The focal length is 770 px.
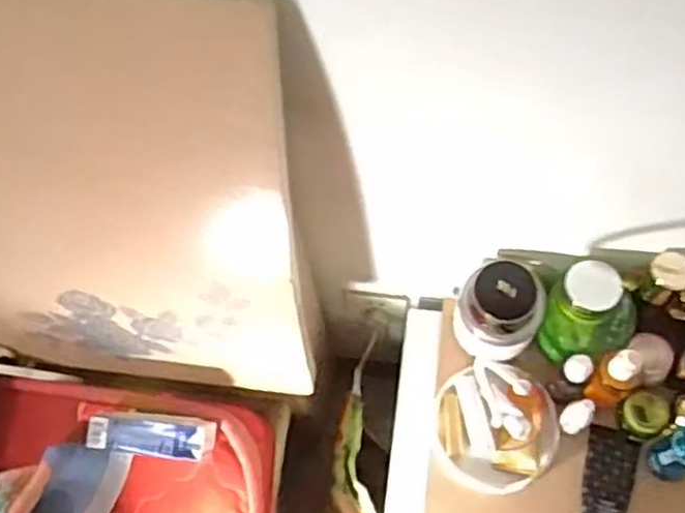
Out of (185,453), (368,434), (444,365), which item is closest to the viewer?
(185,453)

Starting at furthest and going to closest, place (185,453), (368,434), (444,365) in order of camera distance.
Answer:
(368,434) → (444,365) → (185,453)

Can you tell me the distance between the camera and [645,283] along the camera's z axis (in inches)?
32.87

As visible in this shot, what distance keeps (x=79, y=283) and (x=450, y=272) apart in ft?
1.61

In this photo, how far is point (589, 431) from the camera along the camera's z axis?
905mm

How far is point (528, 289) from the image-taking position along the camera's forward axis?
851 mm

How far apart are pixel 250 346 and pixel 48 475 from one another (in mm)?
272

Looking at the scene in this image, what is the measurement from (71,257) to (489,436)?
57.1 centimetres

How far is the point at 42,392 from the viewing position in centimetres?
94.2

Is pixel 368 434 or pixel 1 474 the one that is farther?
pixel 368 434

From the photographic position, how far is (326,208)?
83.3 cm

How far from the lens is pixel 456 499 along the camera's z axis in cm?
102.3

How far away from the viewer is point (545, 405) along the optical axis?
90.1 centimetres

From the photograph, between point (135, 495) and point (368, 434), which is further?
point (368, 434)

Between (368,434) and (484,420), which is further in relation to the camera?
(368,434)

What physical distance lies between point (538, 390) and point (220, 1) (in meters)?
0.60

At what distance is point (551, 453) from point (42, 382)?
2.009 feet

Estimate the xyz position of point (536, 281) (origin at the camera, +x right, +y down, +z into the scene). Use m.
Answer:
(0.217, 0.028, 0.856)

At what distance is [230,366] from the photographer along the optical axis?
35.90 inches

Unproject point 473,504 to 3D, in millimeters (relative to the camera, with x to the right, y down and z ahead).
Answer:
(173, 327, 1013)

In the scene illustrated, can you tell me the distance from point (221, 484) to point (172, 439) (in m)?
0.09

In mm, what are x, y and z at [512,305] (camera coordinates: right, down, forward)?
(190, 55, 857)

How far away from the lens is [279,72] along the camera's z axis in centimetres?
57.6
